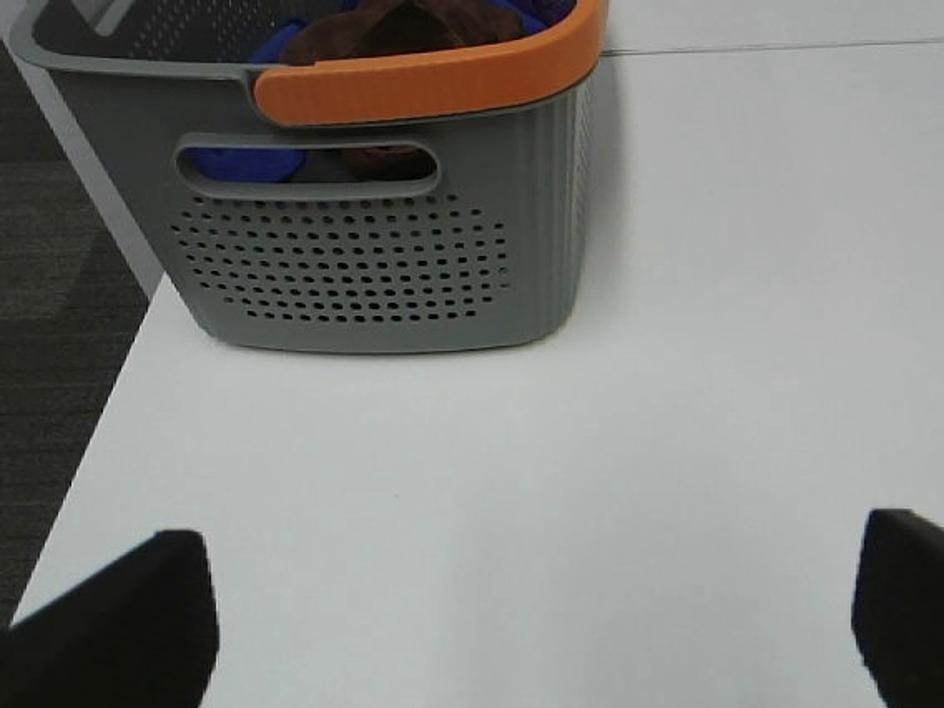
Operator: Is the grey perforated basket at x=368, y=248 located on the left relative to the gripper in this image?
Robot: yes
Operator: Ignoring left-right and up-down, how far ahead of the fingers along the gripper's pointing direction is the grey perforated basket at x=368, y=248? Reply in plain English.
Robot: Roughly 30.2 centimetres ahead of the tips.
